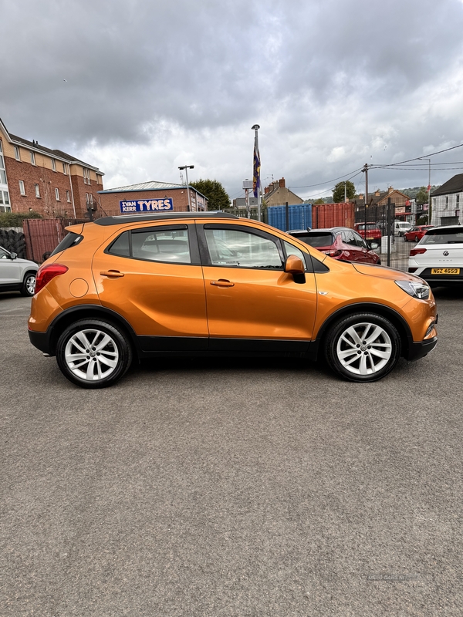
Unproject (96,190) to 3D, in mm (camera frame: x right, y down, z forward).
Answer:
(-17655, -15530, 52781)

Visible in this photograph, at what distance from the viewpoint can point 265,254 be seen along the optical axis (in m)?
4.17

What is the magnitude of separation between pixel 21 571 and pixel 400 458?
7.63 feet

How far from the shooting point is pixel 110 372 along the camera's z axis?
4.17 metres

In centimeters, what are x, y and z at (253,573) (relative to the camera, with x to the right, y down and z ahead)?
(10, 123, 186)

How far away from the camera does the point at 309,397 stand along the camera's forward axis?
12.5 feet

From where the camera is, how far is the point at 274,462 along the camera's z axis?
9.03ft

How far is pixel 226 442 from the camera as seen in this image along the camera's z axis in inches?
119

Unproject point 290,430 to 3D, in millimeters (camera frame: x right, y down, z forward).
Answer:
(467, 967, 3182)

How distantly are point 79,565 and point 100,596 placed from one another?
234 mm

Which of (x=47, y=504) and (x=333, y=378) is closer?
(x=47, y=504)

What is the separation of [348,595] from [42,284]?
3780 mm

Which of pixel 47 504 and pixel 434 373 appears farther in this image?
pixel 434 373

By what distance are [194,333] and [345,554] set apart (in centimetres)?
254

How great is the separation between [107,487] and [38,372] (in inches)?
110

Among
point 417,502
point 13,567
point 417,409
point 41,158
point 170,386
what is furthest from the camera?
point 41,158

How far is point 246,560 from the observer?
6.36ft

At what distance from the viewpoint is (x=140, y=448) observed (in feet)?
9.77

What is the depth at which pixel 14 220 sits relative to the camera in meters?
29.1

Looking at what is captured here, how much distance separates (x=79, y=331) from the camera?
4.11m

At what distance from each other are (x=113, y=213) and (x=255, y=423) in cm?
3555

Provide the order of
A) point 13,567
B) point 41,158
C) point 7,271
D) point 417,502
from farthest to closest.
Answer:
point 41,158 → point 7,271 → point 417,502 → point 13,567

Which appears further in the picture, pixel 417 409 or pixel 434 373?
pixel 434 373
